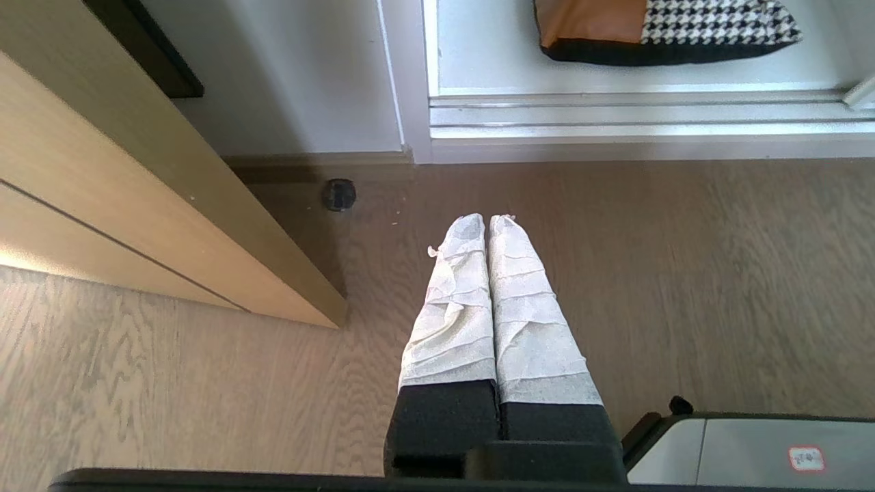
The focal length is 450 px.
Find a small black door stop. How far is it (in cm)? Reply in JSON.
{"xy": [339, 194], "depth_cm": 80.8}
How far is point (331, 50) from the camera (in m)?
0.550
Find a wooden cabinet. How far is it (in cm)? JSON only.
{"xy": [123, 205], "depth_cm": 31.5}
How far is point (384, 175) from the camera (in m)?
0.817
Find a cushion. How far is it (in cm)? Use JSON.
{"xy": [666, 30], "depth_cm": 72.2}
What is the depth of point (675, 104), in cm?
79.4
